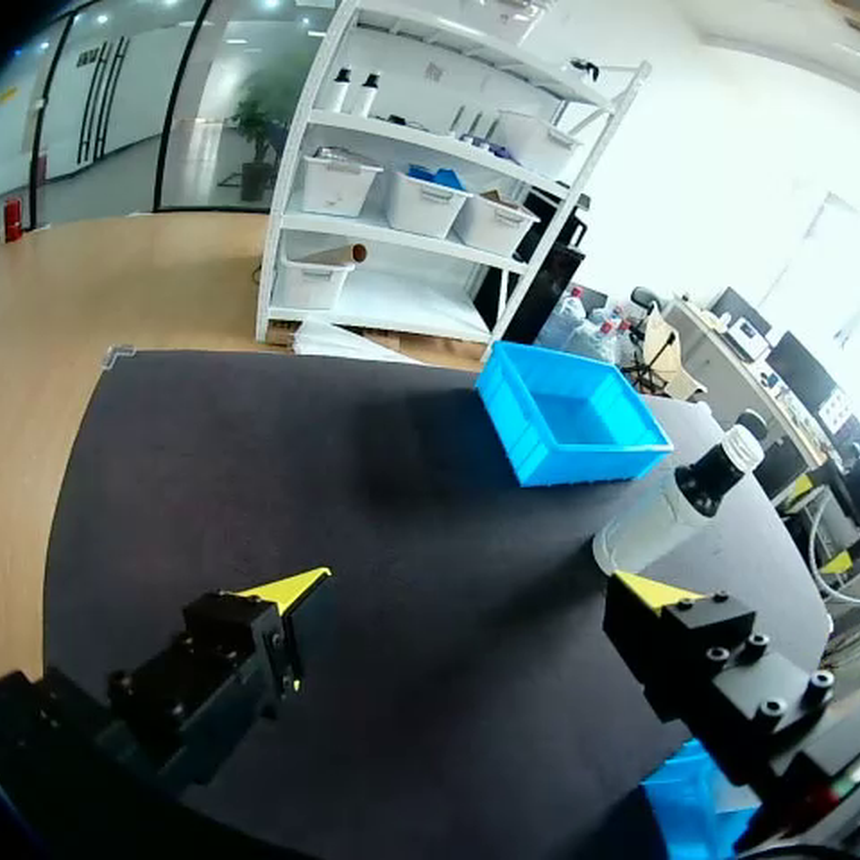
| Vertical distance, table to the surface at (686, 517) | 5 inches. |
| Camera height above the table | 11 inches. |
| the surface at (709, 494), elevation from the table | 6 inches. |
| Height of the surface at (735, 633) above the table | 9 inches. |
